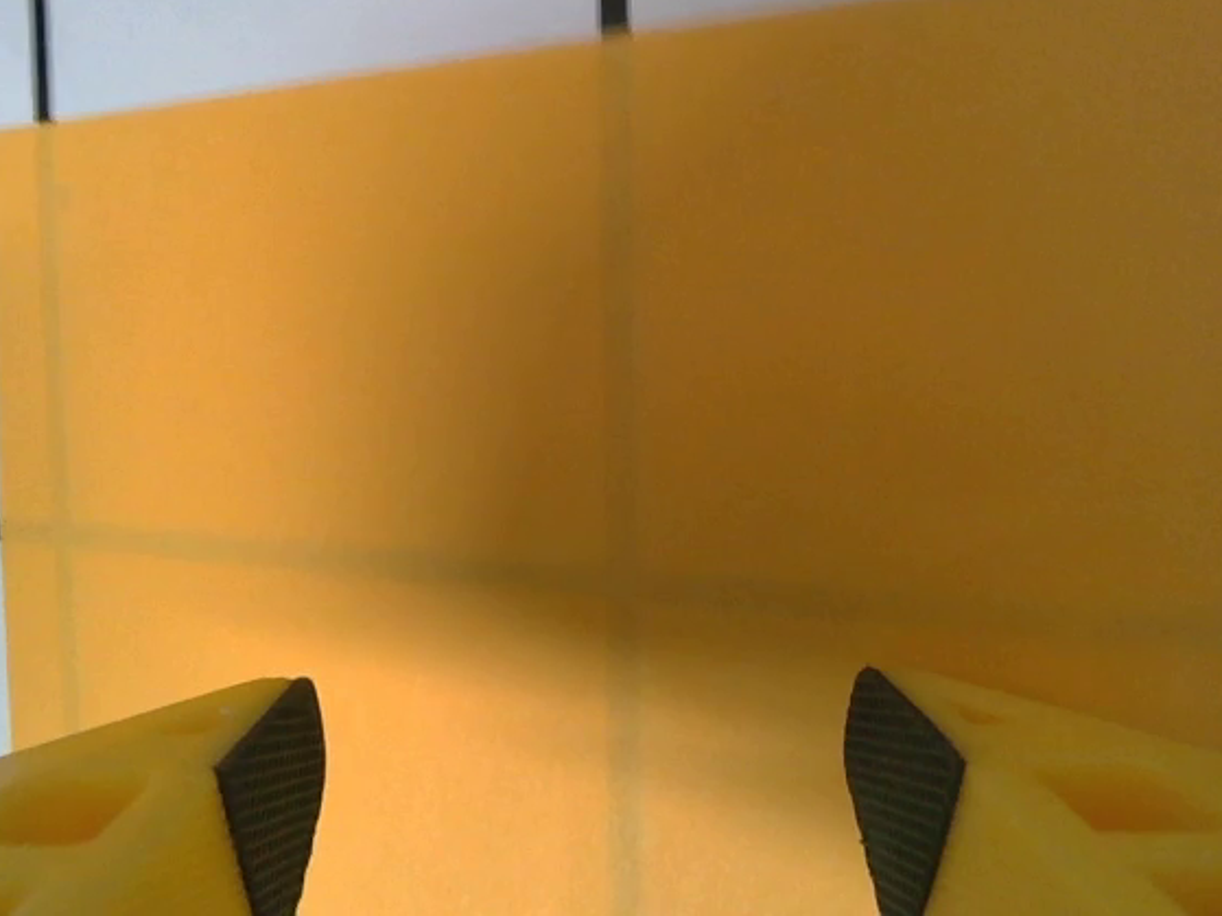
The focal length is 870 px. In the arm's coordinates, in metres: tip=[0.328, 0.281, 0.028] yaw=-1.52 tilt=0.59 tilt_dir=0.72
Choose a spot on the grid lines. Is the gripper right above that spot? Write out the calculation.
Grid lines: pixel (615, 304)
Going straight down, the gripper lands at: (635, 671)
Offset right in the image ≈ -0.001 m
Offset up in the image ≈ 0.046 m
Image right, in the arm's axes = (cos(yaw), sin(yaw)) = (cos(-1.52), sin(-1.52)) = (0.051, -0.999)
Image up, in the arm's axes = (-sin(yaw), cos(yaw)) = (0.999, 0.051)
Move = offset right * image right + offset up * image up = -0.001 * (0.051, -0.999) + 0.046 * (0.999, 0.051) = (0.046, 0.003) m
Goal = tip + move = (0.328, 0.281) + (0.046, 0.003) = (0.374, 0.284) m
Length of the move = sqrt(0.046^2 + 0.003^2) = 0.046 m
Lined up (within 0.02 m)? 0.046 >= 0.02, so no
